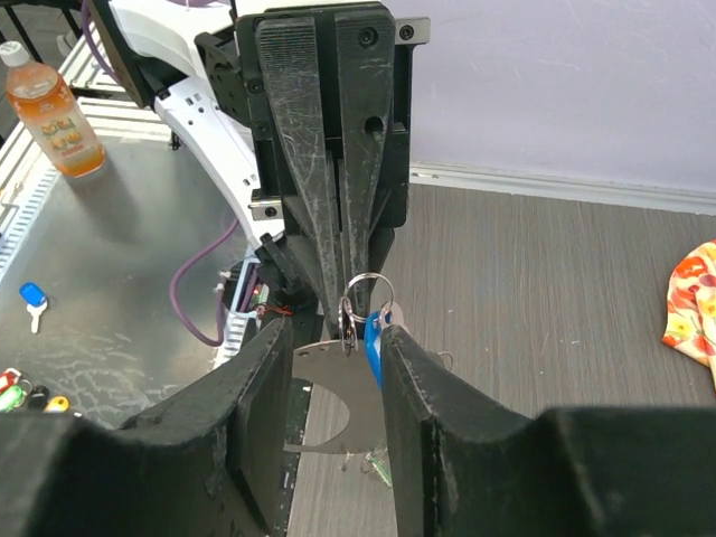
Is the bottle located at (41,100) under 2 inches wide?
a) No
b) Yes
a) No
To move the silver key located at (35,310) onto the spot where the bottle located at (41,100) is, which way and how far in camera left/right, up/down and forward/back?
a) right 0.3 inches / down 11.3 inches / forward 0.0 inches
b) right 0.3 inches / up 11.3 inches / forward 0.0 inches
b) right 0.3 inches / up 11.3 inches / forward 0.0 inches
